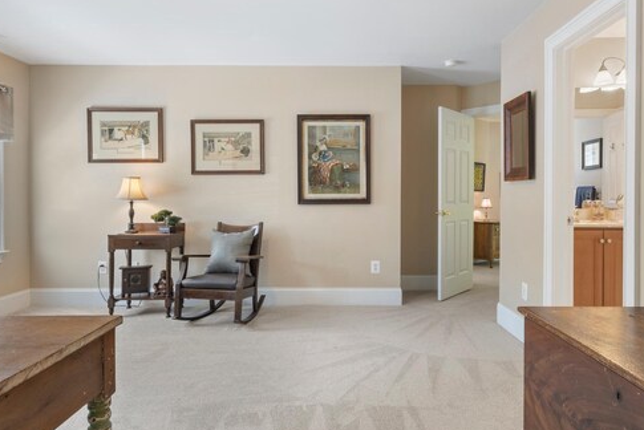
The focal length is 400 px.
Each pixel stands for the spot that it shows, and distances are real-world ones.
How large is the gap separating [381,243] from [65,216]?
3.16 m

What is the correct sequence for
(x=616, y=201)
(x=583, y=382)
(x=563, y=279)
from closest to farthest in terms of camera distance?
(x=583, y=382)
(x=563, y=279)
(x=616, y=201)

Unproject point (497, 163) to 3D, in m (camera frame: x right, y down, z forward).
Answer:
(2.88, -0.84, 6.30)

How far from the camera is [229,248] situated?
12.1 ft

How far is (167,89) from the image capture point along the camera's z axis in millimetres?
4009

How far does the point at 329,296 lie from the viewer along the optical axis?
4.00 m

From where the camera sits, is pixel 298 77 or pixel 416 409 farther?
pixel 298 77

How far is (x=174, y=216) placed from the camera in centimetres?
390

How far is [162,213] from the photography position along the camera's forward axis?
12.6 feet

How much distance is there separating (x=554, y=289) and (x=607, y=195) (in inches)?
63.0

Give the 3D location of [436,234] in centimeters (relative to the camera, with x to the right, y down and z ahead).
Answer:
(137, 22, 465)

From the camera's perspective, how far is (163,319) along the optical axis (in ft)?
11.9

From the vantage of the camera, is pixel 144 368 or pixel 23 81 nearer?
pixel 144 368

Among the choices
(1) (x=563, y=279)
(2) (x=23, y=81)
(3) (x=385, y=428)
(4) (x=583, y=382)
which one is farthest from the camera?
(2) (x=23, y=81)

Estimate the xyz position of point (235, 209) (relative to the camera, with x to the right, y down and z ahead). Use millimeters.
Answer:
(-856, -67, 4055)

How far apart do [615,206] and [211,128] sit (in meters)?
3.83

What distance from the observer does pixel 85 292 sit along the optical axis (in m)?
4.12

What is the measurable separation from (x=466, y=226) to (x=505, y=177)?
127cm

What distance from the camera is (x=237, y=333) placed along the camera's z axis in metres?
3.21

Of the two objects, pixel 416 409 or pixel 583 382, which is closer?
pixel 583 382

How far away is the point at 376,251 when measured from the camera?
399cm

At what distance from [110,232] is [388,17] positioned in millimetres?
3305

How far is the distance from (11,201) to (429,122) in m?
4.36
